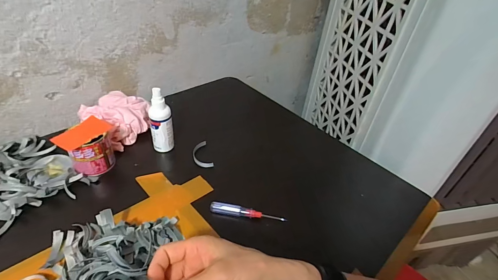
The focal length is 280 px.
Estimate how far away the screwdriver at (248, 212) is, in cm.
45.0
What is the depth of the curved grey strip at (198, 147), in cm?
54.0
